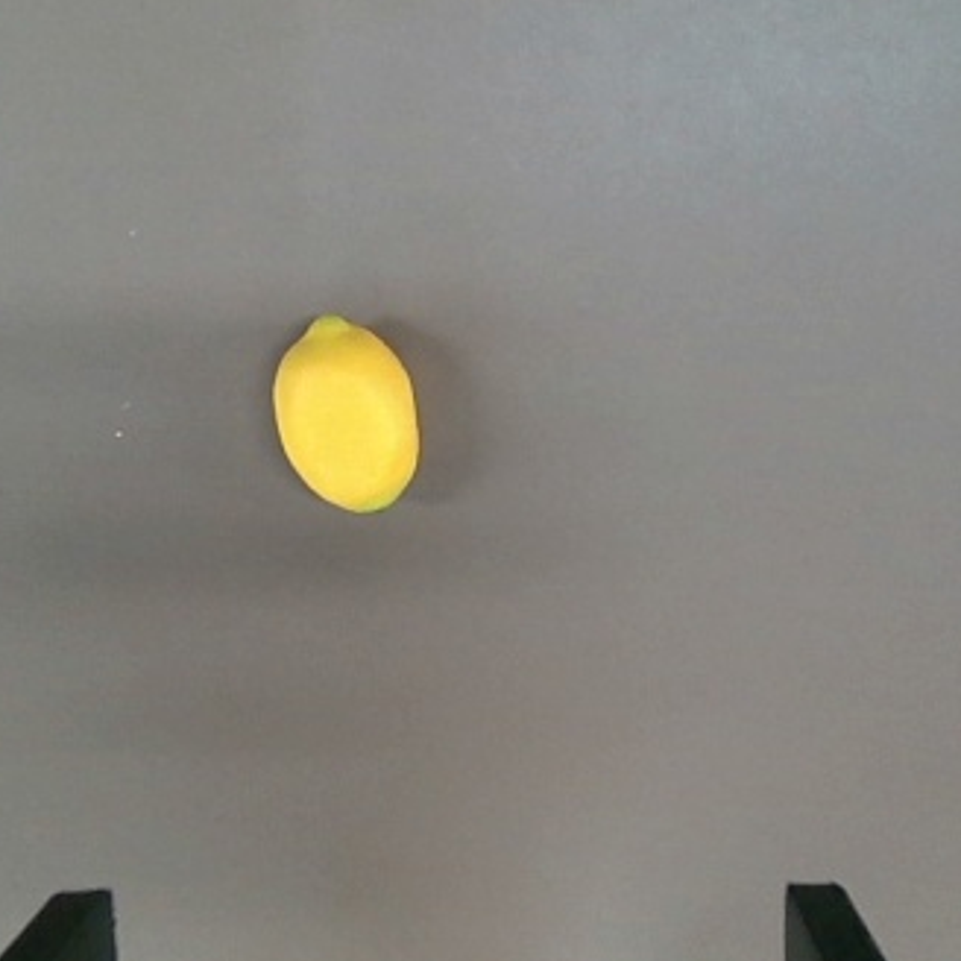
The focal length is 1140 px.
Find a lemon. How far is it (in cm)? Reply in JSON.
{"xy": [338, 394], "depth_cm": 49.5}
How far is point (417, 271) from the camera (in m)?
0.530
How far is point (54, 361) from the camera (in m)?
0.543
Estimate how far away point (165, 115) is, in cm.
51.2
